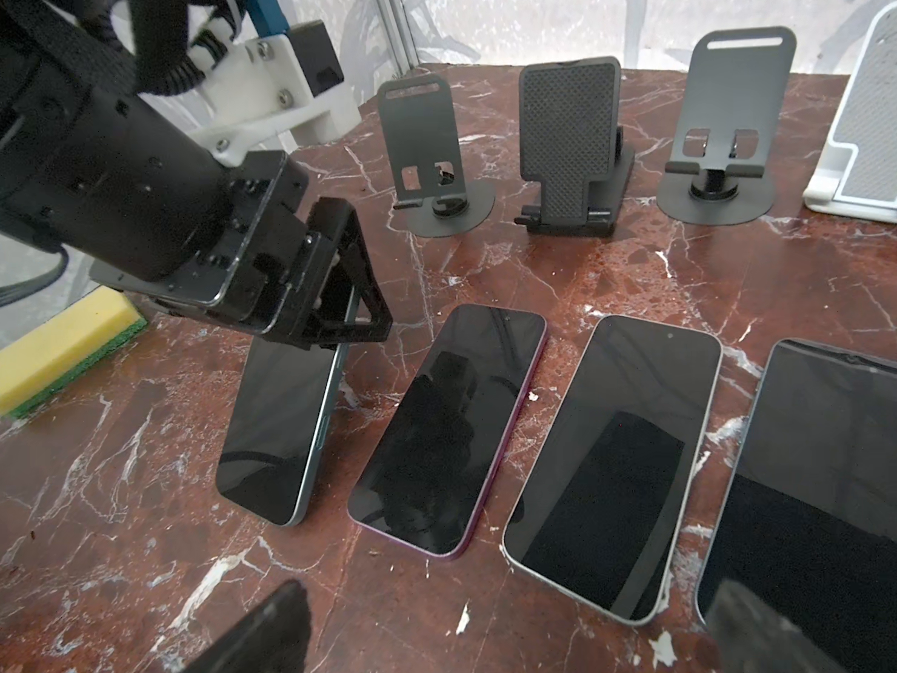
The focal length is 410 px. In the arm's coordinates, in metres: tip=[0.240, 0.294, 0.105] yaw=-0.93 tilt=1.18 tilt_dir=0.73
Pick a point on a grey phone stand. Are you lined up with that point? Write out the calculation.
Grey phone stand: pixel (716, 188)
Spot straight below the gripper: (552, 660)
Error right in the image ≈ 0.148 m
Error up in the image ≈ 0.269 m
Image right, in the arm's axes = (cos(yaw), sin(yaw)) = (cos(-0.93), sin(-0.93)) = (0.598, -0.802)
Image up, in the arm's axes = (-sin(yaw), cos(yaw)) = (0.802, 0.598)
Move = error right × image right + error up × image up = 0.148 × (0.598, -0.802) + 0.269 × (0.802, 0.598) = (0.304, 0.042) m
New position = tip + move = (0.240, 0.294) + (0.304, 0.042) = (0.544, 0.336) m
Length of the move = √(0.304² + 0.042²) = 0.307 m
Lined up (within 0.02 m)? 0.307 ≥ 0.02, so no
